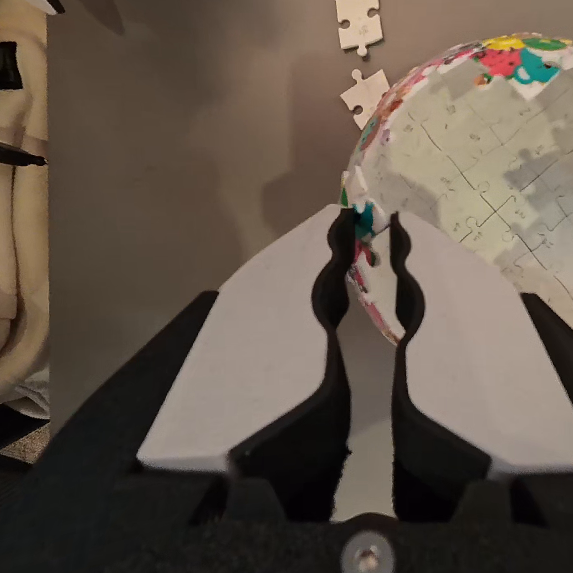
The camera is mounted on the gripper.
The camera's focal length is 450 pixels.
Can you tell how far the spot at [571, 393] is from the camera (centimeters)? Leave out the unit. 6.6
Say the depth of the spot at [13, 22]. (Unit: centimeters) Leave out the unit. 36.5
does the spot at [5, 276] sit further than 90 cm away from the lens No
I'd like to know the distance between the spot at [571, 393] and the spot at [264, 304]. (Unit: centimeters) Leave out the unit. 5.8
What's the additional depth of the spot at [368, 51] compared with the spot at [264, 304] (centimeters)? Leave out the unit. 14.5
Estimate the distance from the camera to the spot at [160, 78]. (Unit: centimeters) Leave out the unit. 29.9
Where along the depth axis is the spot at [345, 507], counting from the camera (centimeters)? Leave out the unit. 28.3
